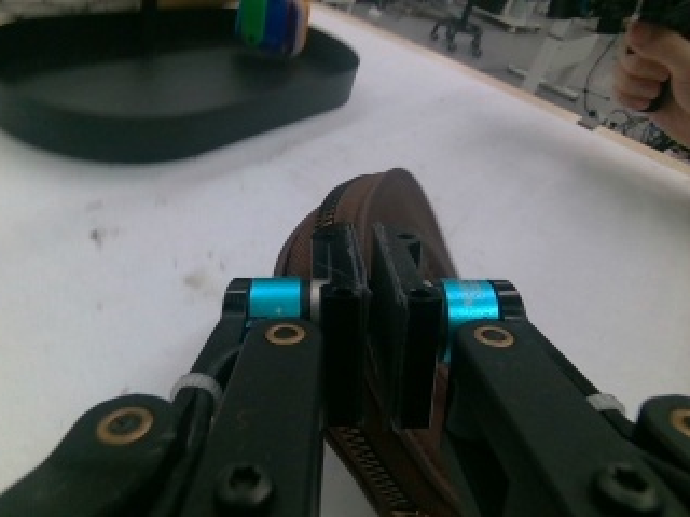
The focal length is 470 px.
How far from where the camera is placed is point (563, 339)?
240 millimetres

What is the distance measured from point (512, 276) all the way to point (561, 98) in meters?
3.248

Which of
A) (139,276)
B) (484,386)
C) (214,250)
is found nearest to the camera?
(484,386)

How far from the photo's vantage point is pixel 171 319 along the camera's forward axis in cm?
18.4

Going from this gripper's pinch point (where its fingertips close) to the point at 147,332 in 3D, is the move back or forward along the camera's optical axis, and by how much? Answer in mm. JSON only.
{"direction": "forward", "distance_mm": 63}

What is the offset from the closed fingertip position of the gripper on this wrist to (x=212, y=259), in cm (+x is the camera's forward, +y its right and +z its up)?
(10.2, -6.6, 0.7)

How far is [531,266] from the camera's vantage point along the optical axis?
0.283 meters

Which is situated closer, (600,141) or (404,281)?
(404,281)

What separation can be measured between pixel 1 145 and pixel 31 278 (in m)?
0.106

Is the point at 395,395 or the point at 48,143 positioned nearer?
the point at 395,395

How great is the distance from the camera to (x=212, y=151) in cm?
28.5

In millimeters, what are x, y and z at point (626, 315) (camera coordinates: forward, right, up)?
(271, 158, -32)

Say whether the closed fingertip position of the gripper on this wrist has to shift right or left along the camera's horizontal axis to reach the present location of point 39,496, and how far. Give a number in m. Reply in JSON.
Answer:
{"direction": "left", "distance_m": 0.035}

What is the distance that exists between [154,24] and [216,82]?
6.7 centimetres

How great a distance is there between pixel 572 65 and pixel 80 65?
3210 millimetres

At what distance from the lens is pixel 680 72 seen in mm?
361

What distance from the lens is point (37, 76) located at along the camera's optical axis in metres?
0.296

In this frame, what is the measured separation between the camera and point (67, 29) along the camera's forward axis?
0.315 meters

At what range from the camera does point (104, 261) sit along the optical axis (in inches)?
7.78

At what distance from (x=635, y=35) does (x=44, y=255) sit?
0.413 meters

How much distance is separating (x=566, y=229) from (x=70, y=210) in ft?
0.997

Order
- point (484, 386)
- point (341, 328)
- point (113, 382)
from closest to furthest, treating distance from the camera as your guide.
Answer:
point (484, 386) → point (341, 328) → point (113, 382)

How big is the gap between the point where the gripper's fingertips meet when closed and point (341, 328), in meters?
0.029

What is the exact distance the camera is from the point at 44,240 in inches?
7.77

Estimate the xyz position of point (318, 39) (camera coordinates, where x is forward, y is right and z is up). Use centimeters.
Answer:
(44.2, -2.6, 20.7)

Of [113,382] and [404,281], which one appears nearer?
[404,281]

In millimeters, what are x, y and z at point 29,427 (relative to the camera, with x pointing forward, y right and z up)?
(140, -98, -53)
